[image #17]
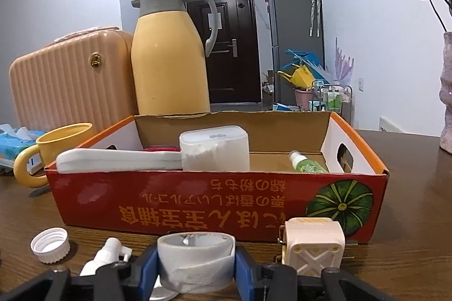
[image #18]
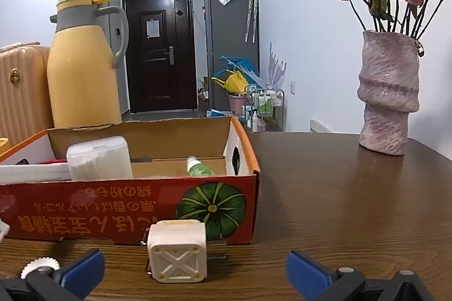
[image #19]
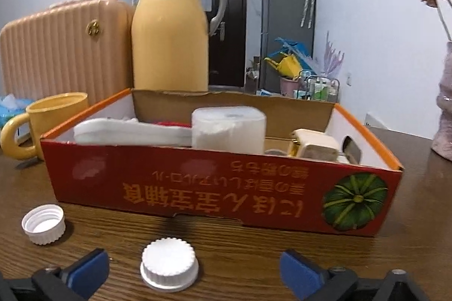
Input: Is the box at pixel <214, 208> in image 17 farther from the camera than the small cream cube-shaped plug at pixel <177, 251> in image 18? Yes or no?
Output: yes
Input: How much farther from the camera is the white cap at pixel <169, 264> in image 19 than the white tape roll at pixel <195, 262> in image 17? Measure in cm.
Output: 6.5 cm
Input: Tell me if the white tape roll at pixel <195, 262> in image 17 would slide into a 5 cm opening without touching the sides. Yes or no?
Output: yes
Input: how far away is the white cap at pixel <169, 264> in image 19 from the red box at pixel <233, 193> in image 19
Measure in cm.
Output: 7.8 cm
